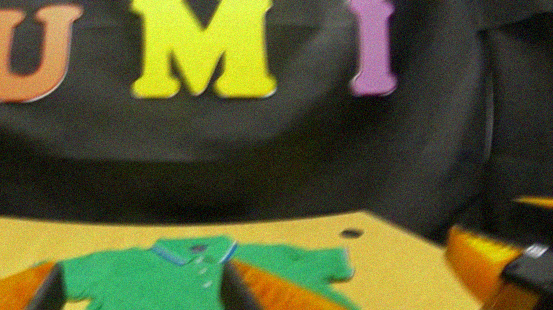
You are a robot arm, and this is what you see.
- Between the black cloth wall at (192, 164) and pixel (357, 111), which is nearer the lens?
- the black cloth wall at (192, 164)
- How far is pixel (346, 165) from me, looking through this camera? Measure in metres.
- approximately 0.849m
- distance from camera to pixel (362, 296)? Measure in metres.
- approximately 0.429m
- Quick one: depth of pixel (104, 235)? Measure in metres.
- approximately 0.549m
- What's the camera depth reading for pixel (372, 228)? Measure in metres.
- approximately 0.722m
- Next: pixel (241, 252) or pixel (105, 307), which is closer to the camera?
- pixel (105, 307)
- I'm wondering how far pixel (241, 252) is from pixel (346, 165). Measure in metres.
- approximately 0.433m
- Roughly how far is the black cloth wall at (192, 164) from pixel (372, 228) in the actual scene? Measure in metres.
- approximately 0.488m
